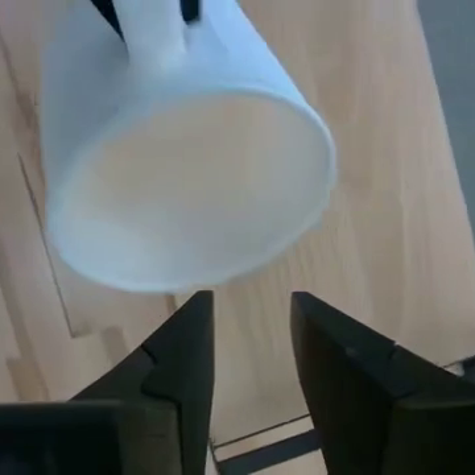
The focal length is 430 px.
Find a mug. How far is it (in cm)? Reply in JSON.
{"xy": [185, 185], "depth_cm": 15.0}
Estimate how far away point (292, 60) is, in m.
0.26
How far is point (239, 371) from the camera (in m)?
0.25
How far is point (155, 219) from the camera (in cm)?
15.1
